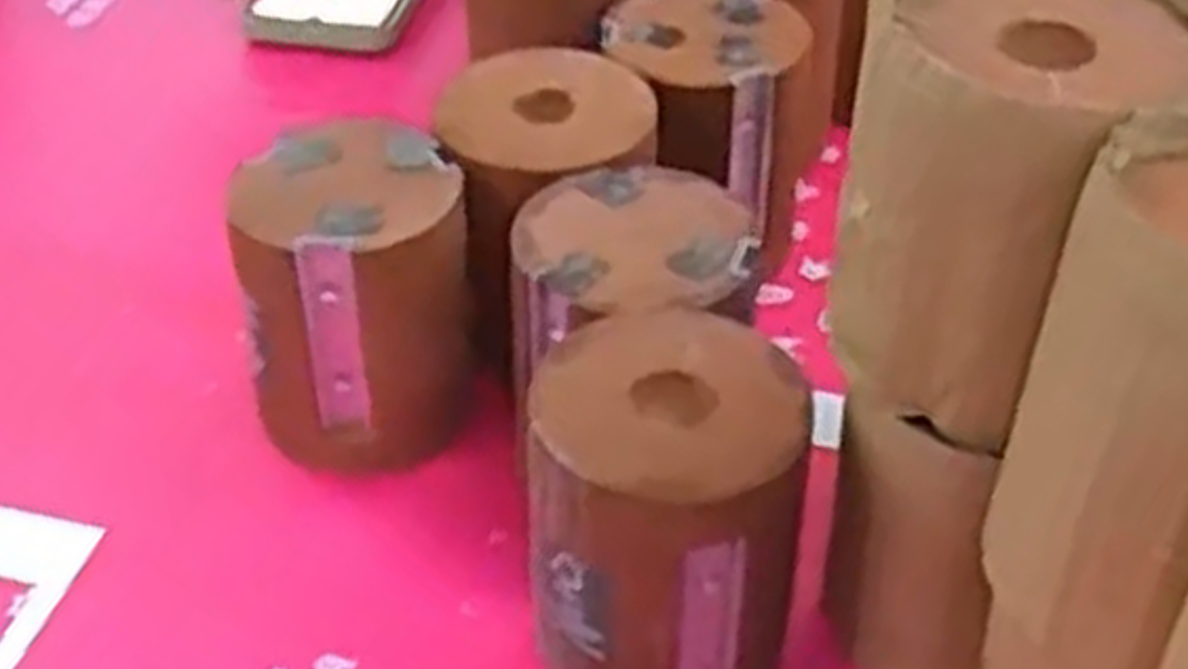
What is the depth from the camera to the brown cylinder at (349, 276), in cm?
58.4
